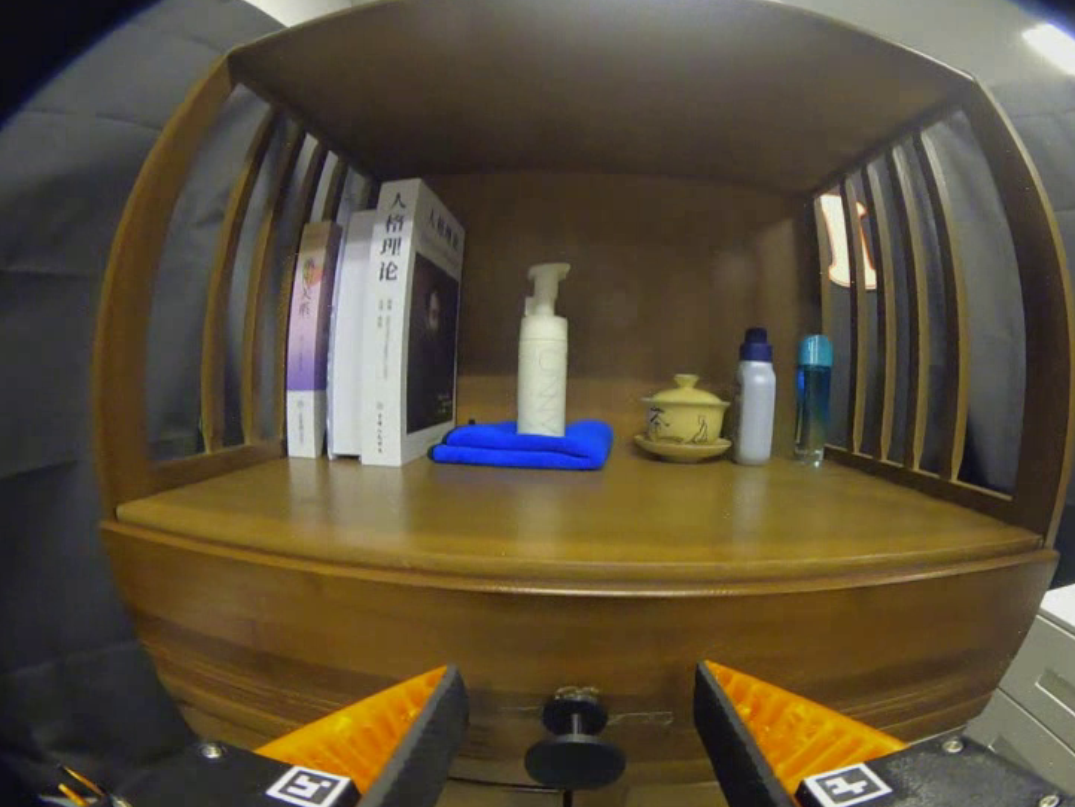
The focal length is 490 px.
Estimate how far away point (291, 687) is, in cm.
17.5
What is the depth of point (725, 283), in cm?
49.1
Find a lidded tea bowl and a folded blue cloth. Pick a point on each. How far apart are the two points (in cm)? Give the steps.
Lidded tea bowl: at (684, 416), depth ≈ 40.0 cm
Folded blue cloth: at (524, 444), depth ≈ 37.6 cm
Difference across the image ≈ 13.3 cm
Depth difference = 40.0 - 37.6 = 2.4 cm
Straight-line distance = sqrt(difference across the image^2 + depth difference^2) = sqrt(13.3^2 + 2.4^2) = 13.5 cm
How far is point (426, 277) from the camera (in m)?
0.369
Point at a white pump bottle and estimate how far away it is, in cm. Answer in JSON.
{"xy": [542, 356], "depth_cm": 40.5}
